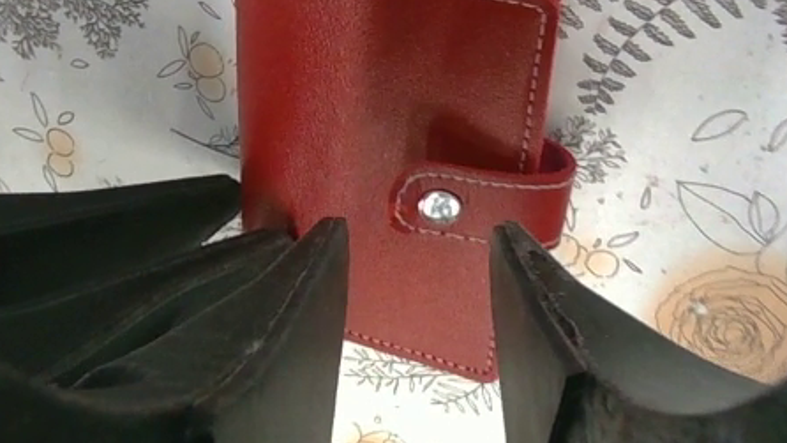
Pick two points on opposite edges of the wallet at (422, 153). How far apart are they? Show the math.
Physical size ≈ 8.0 cm
Edges: (240, 153), (569, 153)
Size in the image = 569 - 240 = 329 px
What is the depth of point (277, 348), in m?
0.085
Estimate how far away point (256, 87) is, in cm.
17.6
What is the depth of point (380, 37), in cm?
16.1
